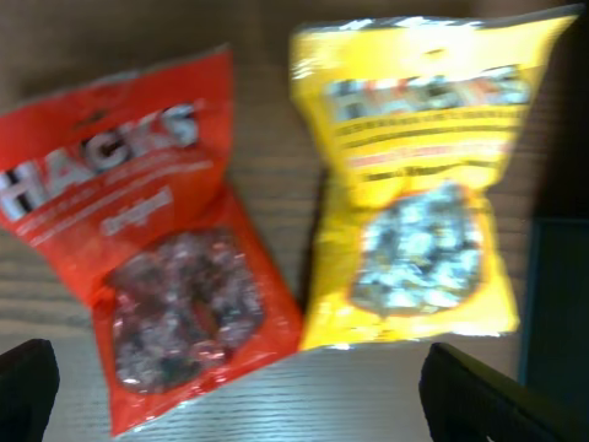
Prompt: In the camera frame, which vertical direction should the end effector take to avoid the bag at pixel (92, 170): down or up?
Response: Down

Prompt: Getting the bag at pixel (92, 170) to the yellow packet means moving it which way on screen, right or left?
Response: Right

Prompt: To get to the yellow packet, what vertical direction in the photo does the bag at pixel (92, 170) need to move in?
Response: Up

